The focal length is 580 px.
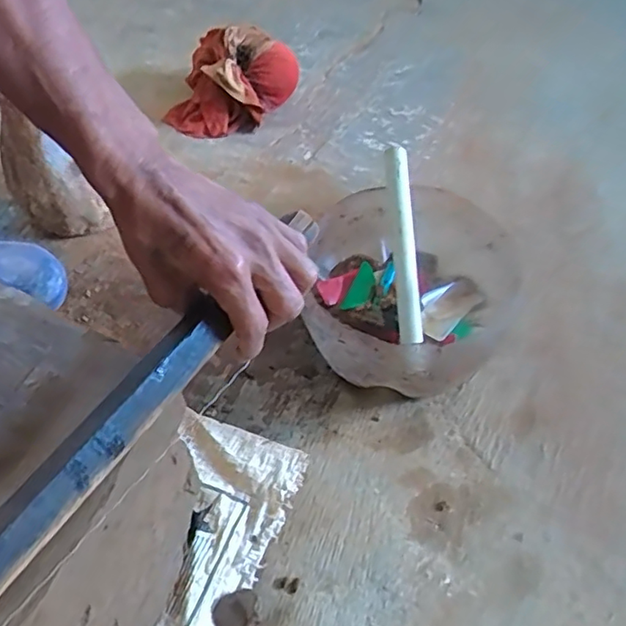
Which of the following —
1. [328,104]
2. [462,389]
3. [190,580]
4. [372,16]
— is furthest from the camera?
[372,16]

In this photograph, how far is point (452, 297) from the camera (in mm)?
724

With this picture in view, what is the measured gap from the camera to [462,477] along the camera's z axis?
2.012 ft

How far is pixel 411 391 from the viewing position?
61.7 centimetres

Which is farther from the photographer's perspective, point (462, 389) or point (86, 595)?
point (462, 389)

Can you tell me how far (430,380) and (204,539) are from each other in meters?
0.279

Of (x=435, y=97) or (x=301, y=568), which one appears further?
(x=435, y=97)

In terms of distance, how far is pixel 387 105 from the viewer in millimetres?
1050

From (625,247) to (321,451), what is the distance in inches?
20.81

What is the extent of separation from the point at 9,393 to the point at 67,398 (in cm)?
4.2

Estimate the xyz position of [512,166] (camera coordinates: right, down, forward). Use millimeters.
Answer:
(315, -233, 913)

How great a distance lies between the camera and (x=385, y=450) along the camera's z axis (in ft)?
2.078

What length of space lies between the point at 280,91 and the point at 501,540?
820 mm

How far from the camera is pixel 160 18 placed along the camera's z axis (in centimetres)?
133.7

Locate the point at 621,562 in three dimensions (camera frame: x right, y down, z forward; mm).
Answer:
(293, 238, 549)

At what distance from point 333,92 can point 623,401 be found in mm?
748

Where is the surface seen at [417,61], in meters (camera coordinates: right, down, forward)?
(0.211, -0.509, 1.166)

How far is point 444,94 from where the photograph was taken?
1103 mm

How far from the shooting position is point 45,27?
0.314 metres

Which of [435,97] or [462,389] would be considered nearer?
[462,389]

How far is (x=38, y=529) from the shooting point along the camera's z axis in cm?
29.4

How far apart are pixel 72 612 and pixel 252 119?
0.838 m

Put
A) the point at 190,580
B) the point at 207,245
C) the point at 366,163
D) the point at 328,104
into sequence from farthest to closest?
the point at 328,104 → the point at 366,163 → the point at 190,580 → the point at 207,245
